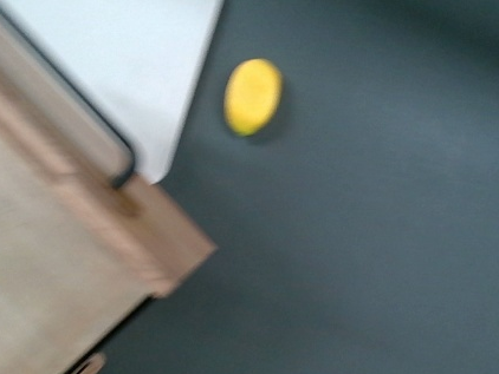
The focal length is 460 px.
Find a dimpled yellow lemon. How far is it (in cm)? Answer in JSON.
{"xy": [256, 84], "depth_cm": 50.1}
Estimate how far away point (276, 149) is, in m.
0.555
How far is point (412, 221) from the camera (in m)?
0.574
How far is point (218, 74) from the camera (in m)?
0.536
